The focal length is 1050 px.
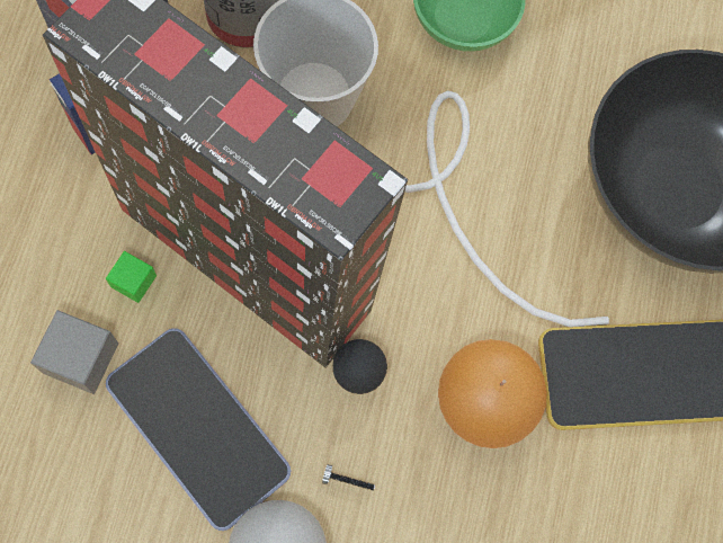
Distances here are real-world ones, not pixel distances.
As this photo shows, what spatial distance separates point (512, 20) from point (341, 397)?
1.099 feet

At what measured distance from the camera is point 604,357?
2.597 feet

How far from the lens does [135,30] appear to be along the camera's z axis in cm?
55.3

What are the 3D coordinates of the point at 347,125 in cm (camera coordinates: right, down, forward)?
(-1.1, -11.7, 84.2)

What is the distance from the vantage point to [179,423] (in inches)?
29.86

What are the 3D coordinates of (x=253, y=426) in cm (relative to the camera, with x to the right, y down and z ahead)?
(-7.7, 11.1, 76.1)

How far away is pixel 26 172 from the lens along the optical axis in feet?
2.670

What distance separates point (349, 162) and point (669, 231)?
38.1 centimetres

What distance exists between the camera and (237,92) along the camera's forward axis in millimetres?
546

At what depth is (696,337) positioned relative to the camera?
0.800 meters

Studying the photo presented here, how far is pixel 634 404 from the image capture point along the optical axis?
30.81 inches

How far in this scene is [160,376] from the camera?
0.767 m

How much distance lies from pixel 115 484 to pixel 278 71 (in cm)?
33.8

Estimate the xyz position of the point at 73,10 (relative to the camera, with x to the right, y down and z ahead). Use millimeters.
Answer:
(-152, -138, 554)

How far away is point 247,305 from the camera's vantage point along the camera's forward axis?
0.788m

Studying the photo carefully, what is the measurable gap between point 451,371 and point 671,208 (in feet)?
0.786

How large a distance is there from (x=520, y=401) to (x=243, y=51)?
0.364 meters

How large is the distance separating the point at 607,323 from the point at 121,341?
1.206ft
